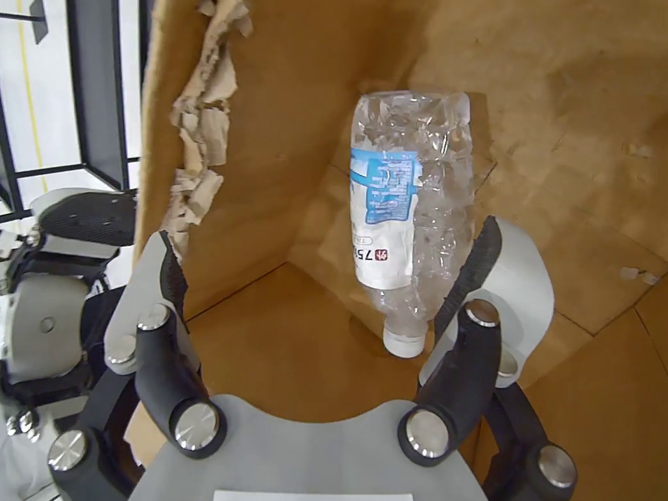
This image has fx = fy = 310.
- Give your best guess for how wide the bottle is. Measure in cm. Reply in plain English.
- My estimate is 7.7 centimeters.
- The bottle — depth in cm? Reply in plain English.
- Approximately 18.2 centimeters.
